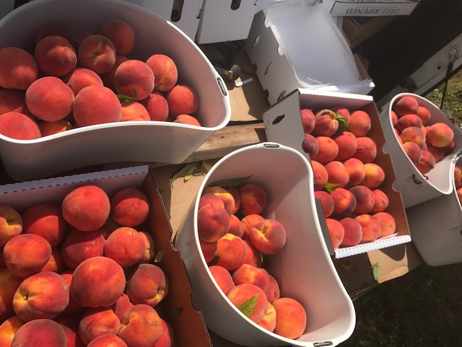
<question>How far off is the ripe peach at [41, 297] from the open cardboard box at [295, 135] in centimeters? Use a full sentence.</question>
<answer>The distance separating the open cardboard box at [295, 135] and the ripe peach at [41, 297] is roughly 64.6 centimeters.</answer>
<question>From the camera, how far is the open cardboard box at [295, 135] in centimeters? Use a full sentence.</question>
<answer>The open cardboard box at [295, 135] is at a depth of 124.4 centimeters.</answer>
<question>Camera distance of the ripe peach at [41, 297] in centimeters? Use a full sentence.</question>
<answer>The ripe peach at [41, 297] has a depth from the camera of 85.6 centimeters.</answer>
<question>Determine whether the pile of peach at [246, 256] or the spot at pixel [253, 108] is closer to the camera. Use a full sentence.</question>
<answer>Depth-wise, of the pile of peach at [246, 256] and the spot at pixel [253, 108], the nearer is the pile of peach at [246, 256].</answer>
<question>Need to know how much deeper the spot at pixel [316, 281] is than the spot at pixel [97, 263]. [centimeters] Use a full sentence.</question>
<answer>The offset in depth of the spot at pixel [316, 281] relative to the spot at pixel [97, 263] is 19.5 centimeters.</answer>
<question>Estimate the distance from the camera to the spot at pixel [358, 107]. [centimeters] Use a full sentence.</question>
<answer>The camera sees the spot at pixel [358, 107] at a depth of 140.6 centimeters.</answer>
